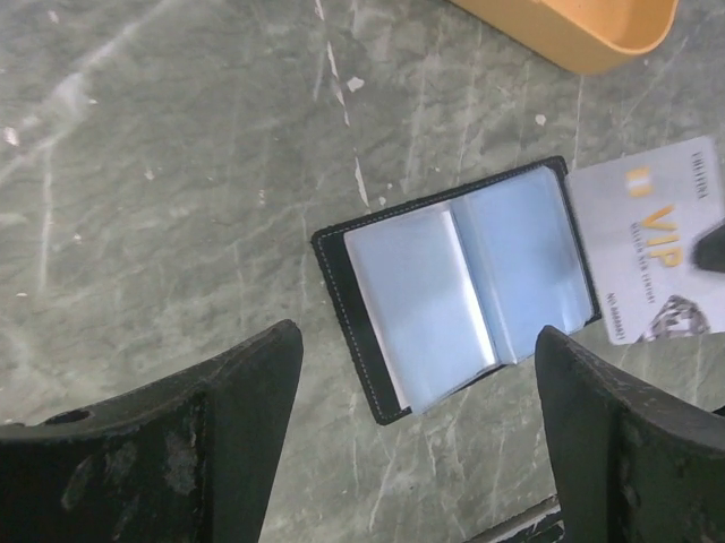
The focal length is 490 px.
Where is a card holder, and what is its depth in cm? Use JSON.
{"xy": [453, 270], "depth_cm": 25.9}
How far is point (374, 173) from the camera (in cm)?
25.1
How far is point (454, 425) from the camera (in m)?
0.270
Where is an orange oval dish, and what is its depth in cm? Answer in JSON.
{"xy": [589, 34], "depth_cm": 25.1}
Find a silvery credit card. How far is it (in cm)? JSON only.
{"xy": [647, 197], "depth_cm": 19.4}
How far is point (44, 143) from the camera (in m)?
0.197
